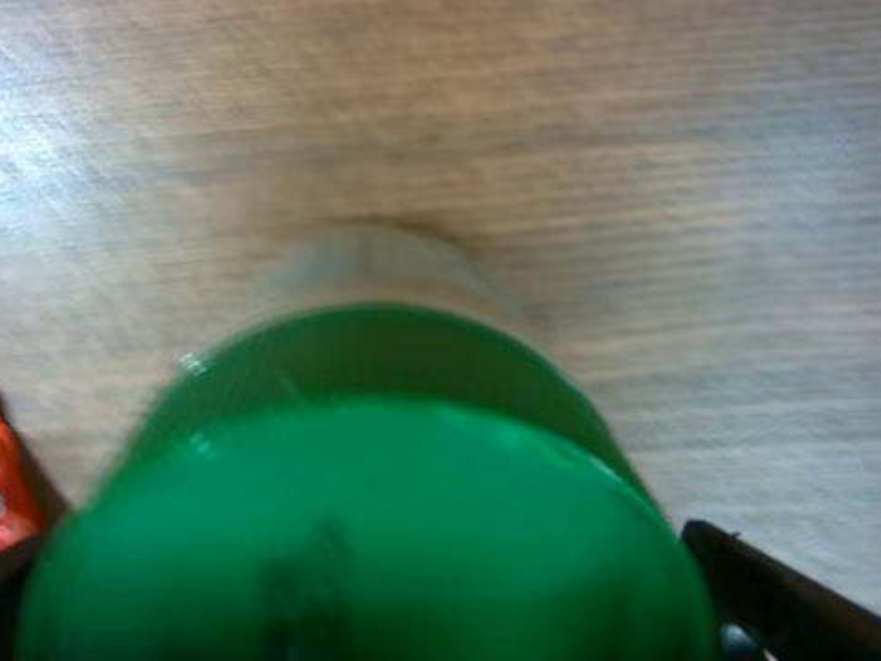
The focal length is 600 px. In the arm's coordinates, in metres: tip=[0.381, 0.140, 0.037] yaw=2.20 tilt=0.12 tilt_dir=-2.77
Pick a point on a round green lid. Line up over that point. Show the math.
Round green lid: pixel (375, 529)
Where the gripper would land: (381, 414)
Error right in the image ≈ -0.002 m
Error up in the image ≈ 0.023 m, after correcting for the viewing angle (in raw pixels, the point is below the landing spot)
Image right, in the arm's axes = (cos(yaw), sin(yaw)) = (cos(2.20), sin(2.20)) = (-0.589, 0.808)
Image up, in the arm's axes = (-sin(yaw), cos(yaw)) = (-0.808, -0.589)
Move = error right × image right + error up × image up = -0.002 × (-0.589, 0.808) + 0.023 × (-0.808, -0.589) = (-0.017, -0.015) m
New position = tip + move = (0.381, 0.140) + (-0.017, -0.015) = (0.364, 0.125) m
Distance to move = √((-0.017)² + (-0.015)²) = 0.023 m
Already lined up (within 0.02 m)? 0.023 ≥ 0.02, so no
